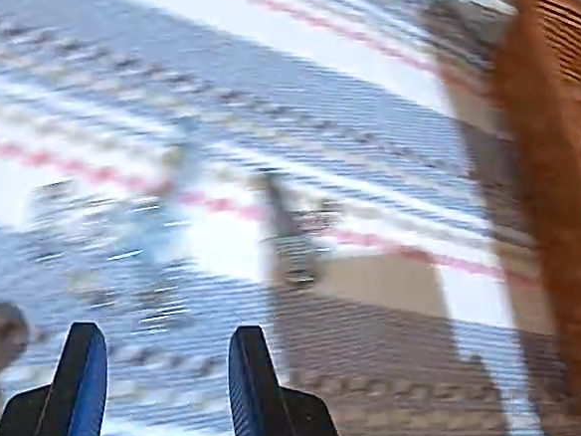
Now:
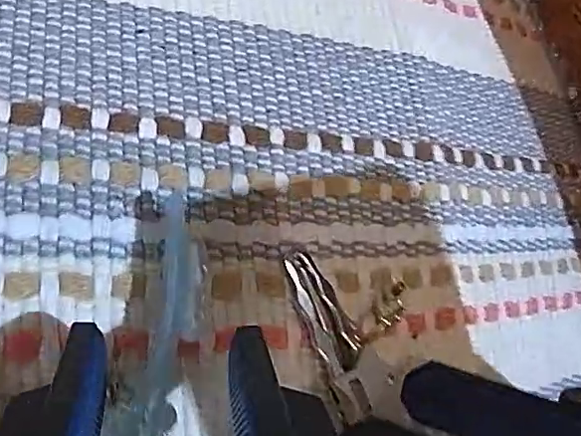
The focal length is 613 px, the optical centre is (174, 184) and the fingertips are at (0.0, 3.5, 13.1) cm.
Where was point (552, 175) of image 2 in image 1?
[477, 183]
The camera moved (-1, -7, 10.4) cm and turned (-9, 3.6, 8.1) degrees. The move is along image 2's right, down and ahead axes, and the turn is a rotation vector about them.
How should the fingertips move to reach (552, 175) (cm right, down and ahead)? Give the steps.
Match in image 1: (477, 183)
Lens distortion: too large to triangulate
Depth by eye ≈ 22.2 cm
Right of the camera ≈ 15.9 cm
Down from the camera ≈ -0.4 cm
From the fingertips = (right, down, depth) - fingertips = (15.9, -0.4, 22.2) - (0.0, 3.5, 13.1) = (15.9, -3.9, 9.1) cm
Between the fingers? no
